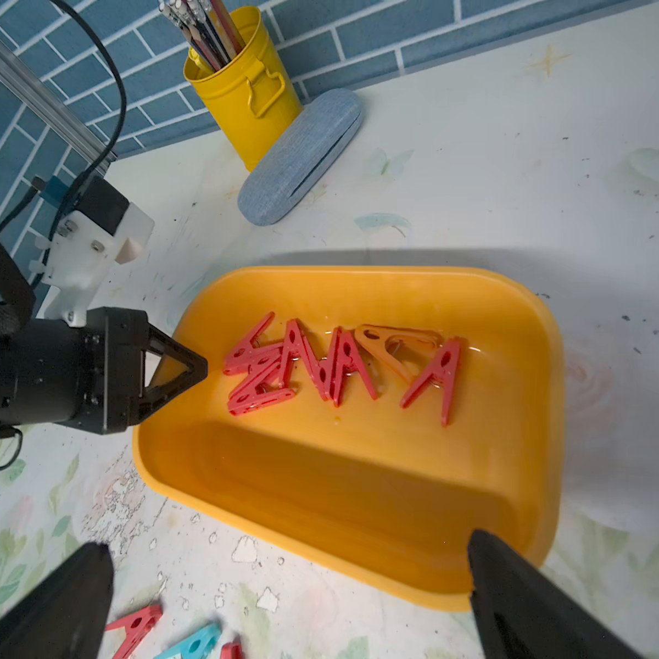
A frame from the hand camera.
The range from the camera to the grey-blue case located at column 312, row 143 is 373 mm.
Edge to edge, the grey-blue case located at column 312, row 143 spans 61 mm.
